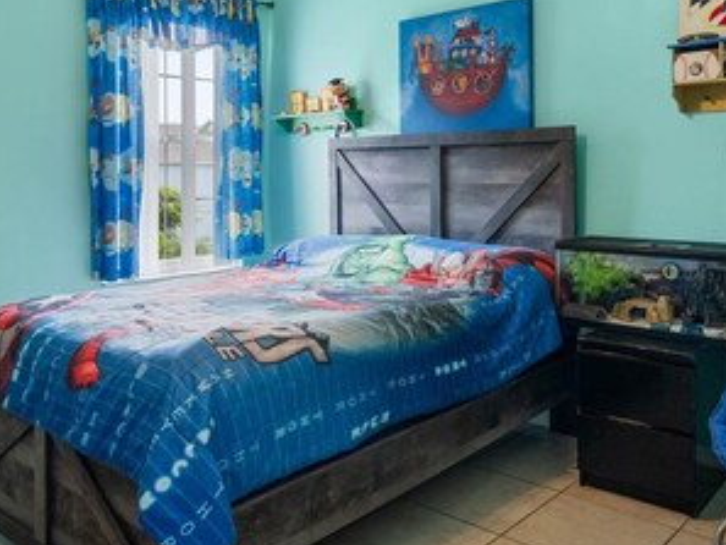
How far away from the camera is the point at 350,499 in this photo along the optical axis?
93.6 inches

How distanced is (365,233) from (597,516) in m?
2.10

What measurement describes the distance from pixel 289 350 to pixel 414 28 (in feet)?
8.21

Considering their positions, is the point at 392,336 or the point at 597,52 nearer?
the point at 392,336

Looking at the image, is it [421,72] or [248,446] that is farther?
[421,72]

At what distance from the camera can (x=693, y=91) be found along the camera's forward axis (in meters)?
3.06

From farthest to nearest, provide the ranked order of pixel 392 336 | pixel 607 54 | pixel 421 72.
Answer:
pixel 421 72
pixel 607 54
pixel 392 336

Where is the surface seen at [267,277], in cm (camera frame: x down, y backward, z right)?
(1, -365, -47)

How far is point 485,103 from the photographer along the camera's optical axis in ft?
12.4

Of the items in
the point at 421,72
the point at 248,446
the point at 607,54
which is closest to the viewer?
the point at 248,446

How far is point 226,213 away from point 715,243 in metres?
2.95

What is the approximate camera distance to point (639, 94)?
3.25 m

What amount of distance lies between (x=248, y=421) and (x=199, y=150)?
9.82 ft

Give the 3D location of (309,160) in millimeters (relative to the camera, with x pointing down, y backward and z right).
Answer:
(-770, -4791, -358)

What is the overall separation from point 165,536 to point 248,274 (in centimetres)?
200

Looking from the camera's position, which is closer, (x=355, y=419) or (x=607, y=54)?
(x=355, y=419)

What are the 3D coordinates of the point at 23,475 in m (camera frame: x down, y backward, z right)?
(0.65, -2.51, -1.11)

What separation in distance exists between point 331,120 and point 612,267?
2.21 metres

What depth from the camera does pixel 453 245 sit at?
354 cm

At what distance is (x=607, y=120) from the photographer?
337 cm

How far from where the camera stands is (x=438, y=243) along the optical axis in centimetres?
360

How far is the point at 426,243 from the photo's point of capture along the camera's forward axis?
3621 millimetres

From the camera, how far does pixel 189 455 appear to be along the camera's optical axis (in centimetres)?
190
